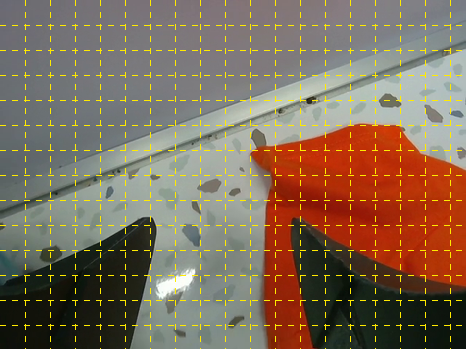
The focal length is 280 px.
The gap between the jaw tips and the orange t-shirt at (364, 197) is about 0.135 m.
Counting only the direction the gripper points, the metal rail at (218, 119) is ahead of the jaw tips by 0.139 m.
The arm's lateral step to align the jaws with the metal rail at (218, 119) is 0.009 m to the left.
